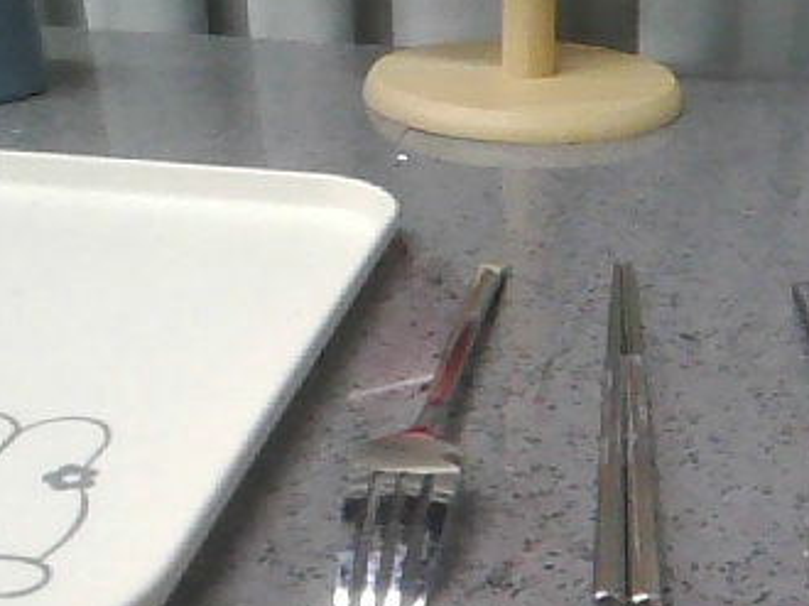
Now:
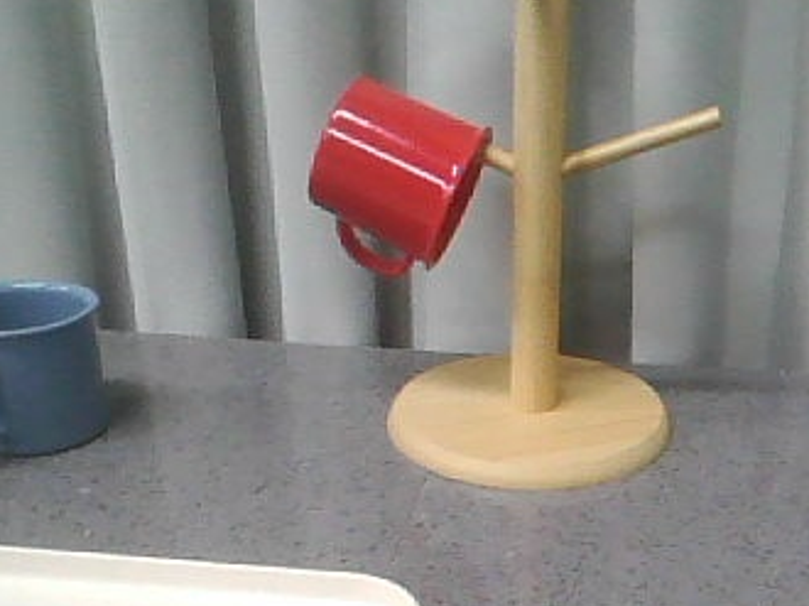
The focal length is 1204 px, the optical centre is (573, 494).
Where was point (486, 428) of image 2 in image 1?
[475, 86]
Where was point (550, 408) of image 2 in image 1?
[547, 74]
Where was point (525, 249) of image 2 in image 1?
out of view
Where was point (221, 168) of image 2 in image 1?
out of view
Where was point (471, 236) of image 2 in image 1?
out of view
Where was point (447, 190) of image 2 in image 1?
out of view
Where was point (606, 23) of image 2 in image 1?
out of view
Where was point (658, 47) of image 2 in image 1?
out of view
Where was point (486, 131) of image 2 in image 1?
out of view
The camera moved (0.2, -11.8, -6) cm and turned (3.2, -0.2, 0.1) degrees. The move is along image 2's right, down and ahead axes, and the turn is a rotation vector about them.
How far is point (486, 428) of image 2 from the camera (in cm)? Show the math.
Match in image 1: (475, 86)
Lens distortion: small
With the camera's turn undone = (475, 86) rotated by (-3.2, 0.2, -0.1) degrees = (480, 160)
Shift in y = 160 − 428 = -268 px
Pixels from centre = 160 − 494 = -334 px
Depth = (focal length × move down − pixels from centre × move ahead) ÷ shift = (1204 × (-11.8) − (-334) × (-6)) ÷ (-268) = (-14207.2 − 2004) ÷ (-268) = -16211.2 ÷ (-268) = 60.5 cm
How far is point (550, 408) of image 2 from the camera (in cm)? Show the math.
Match in image 1: (547, 74)
Lens distortion: small
With the camera's turn undone = (547, 74) rotated by (-3.2, 0.2, -0.1) degrees = (551, 148)
Shift in y = 148 − 408 = -260 px
Pixels from centre = 148 − 494 = -346 px
Depth = (focal length × move down − pixels from centre × move ahead) ÷ shift = (1204 × (-11.8) − (-346) × (-6)) ÷ (-260) = (-14207.2 − 2076) ÷ (-260) = -16283.2 ÷ (-260) = 62.6 cm
